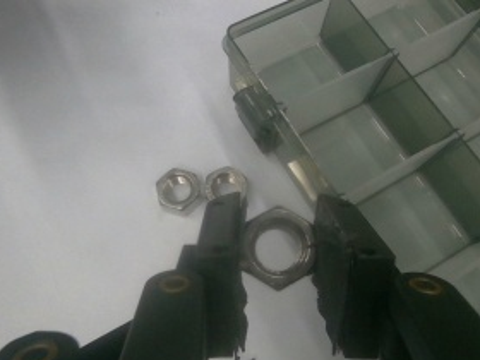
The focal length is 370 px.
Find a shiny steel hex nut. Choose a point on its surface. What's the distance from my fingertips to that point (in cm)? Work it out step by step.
Where the fingertips would meet: pixel (270, 226), depth ≈ 11.2 cm
Shiny steel hex nut: pixel (177, 177), depth ≈ 18.7 cm
Ahead = object depth − fingertip depth = 18.7 − 11.2 = 7.5 cm
Right of the fingertips ≈ -4.1 cm
Down from the fingertips ≈ -2.0 cm
Total distance = √(ahead² + right² + down²) = √(7.5² + (-4.1)² + (-2.0)²) = 8.8 cm
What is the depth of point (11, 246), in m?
0.185
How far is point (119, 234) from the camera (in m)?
0.188
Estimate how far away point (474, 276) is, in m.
0.184
